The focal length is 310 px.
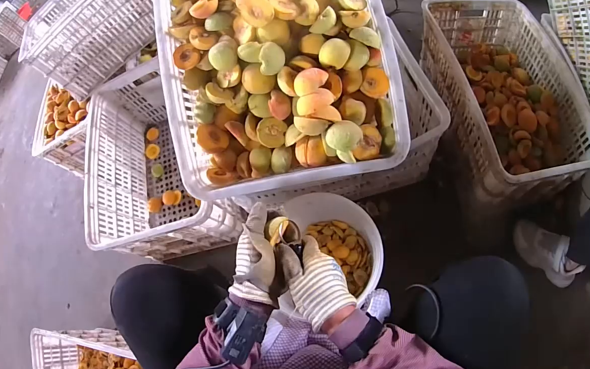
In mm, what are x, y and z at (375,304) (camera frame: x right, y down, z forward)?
(148, 209, 508)

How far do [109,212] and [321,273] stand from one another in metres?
0.658

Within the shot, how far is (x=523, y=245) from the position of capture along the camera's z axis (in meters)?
0.659

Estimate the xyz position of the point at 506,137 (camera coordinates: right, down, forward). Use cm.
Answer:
(58.1, -13.7, 69.5)

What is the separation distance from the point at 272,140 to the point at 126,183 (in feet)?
2.043

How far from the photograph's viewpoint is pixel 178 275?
17.50 inches

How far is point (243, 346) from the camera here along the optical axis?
320mm

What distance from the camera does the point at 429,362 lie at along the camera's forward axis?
30.5cm

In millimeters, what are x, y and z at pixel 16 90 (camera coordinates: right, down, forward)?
(-2210, -841, 1655)

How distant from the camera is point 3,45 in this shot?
2.231 metres

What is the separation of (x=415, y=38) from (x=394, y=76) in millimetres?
742

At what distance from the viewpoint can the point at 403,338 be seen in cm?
33.1

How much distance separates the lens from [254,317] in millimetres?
327

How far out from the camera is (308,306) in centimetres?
36.2

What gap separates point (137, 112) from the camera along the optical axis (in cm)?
95.2
